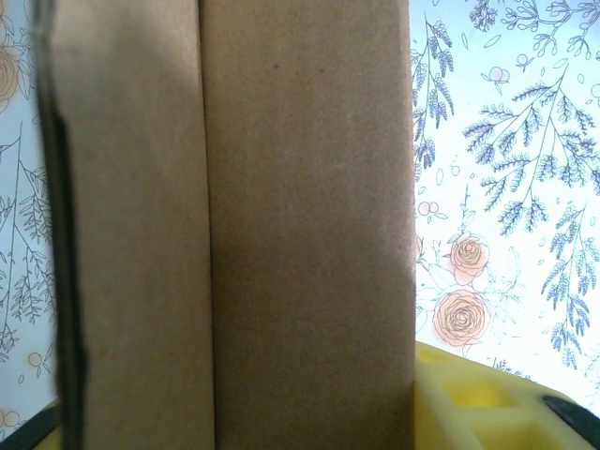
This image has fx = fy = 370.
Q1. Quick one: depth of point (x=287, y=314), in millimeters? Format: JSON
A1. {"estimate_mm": 70}

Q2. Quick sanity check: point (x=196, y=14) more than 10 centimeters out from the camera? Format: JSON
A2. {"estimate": false}

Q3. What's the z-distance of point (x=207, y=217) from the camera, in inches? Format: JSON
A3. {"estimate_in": 2.8}

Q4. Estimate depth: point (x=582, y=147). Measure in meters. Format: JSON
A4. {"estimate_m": 0.240}

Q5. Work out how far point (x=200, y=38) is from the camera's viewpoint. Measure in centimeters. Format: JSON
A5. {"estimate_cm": 7.1}

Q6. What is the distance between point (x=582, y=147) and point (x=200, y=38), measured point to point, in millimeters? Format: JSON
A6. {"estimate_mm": 266}

